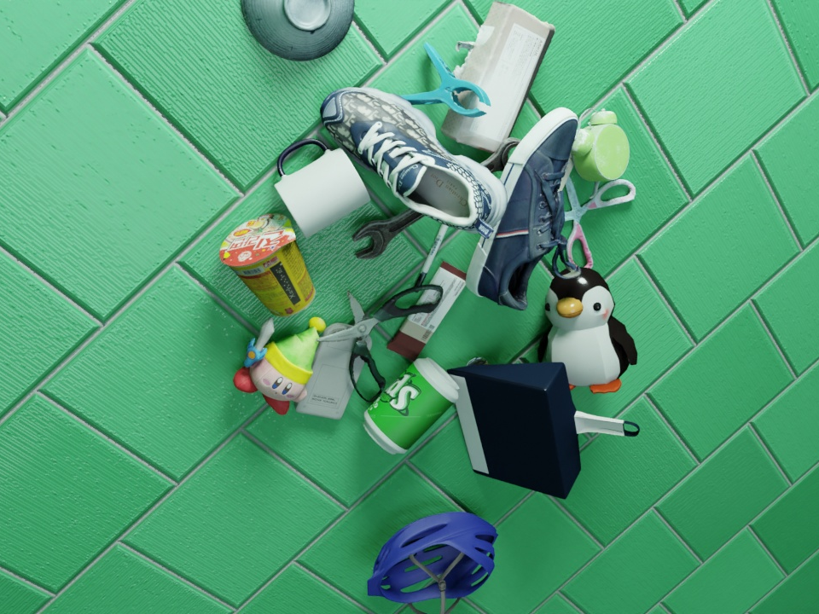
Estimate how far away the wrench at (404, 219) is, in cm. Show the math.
Opposite edges: (355, 252), (518, 139)
Real size across the line of sight: about 27.1 cm
Apparent size = sqrt((518 - 355)^2 + (252 - 139)^2) = 198 px
Focal length: about 780 px
Distance = focal length * real size / apparent size = 780 * 27.1 / 198 = 106.8 cm
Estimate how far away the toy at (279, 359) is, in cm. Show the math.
Opposite edges: (319, 316), (274, 411)
Real size across the line of sight: about 14.6 cm
Apparent size = sqrt((319 - 274)^2 + (411 - 316)^2) = 105 px
Distance = focal length * real size / apparent size = 780 * 14.6 / 105 = 108.5 cm
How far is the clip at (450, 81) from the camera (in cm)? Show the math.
Opposite edges: (425, 43), (485, 114)
Real size across the line of sight: about 11.7 cm
Apparent size = sqrt((485 - 425)^2 + (114 - 43)^2) = 93 px
Distance = focal length * real size / apparent size = 780 * 11.7 / 93 = 98.1 cm
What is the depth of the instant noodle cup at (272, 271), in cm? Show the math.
Opposite edges: (249, 220), (285, 316)
Real size across the line of sight: about 13.5 cm
Apparent size = sqrt((285 - 249)^2 + (316 - 220)^2) = 103 px
Distance = focal length * real size / apparent size = 780 * 13.5 / 103 = 102.2 cm
